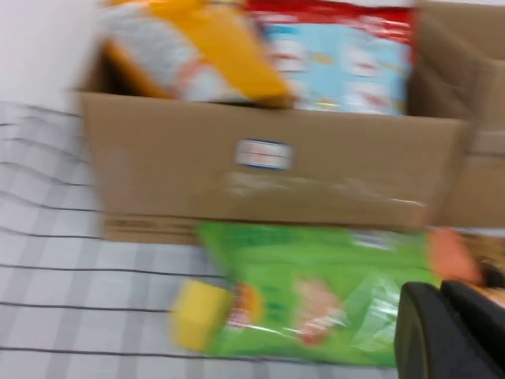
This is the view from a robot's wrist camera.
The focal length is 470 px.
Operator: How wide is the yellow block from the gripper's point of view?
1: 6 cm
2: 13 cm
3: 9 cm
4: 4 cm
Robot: 4
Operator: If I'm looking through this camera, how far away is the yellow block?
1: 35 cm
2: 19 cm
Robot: 1
